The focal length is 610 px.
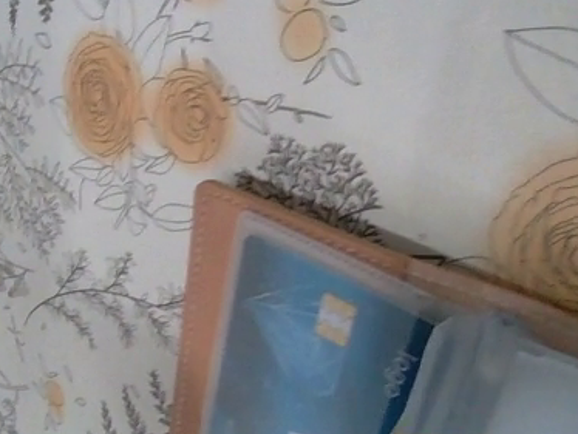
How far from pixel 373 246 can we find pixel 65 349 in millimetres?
152

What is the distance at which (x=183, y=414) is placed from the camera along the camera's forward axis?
178 mm

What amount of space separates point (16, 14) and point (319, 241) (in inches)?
5.95

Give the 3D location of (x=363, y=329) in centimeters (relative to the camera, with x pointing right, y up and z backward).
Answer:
(1.6, -2.5, -13.3)

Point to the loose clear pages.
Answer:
(462, 374)

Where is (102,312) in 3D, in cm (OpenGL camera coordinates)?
(-6.7, -3.5, -21.1)

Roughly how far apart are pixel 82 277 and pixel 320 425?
112 mm

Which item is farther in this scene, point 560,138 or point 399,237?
point 399,237

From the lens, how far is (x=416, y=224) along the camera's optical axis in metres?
0.133

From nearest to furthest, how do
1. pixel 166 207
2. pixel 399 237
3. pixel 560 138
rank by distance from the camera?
pixel 560 138
pixel 399 237
pixel 166 207

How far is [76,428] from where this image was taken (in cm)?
23.6

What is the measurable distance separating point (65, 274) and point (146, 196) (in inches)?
2.38

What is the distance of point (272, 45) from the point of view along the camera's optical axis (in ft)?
0.485

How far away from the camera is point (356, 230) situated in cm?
14.3

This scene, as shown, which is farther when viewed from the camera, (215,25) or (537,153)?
(215,25)

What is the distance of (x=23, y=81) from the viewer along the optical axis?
21.6cm

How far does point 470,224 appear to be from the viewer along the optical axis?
12.6cm

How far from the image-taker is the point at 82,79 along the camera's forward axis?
0.195 m
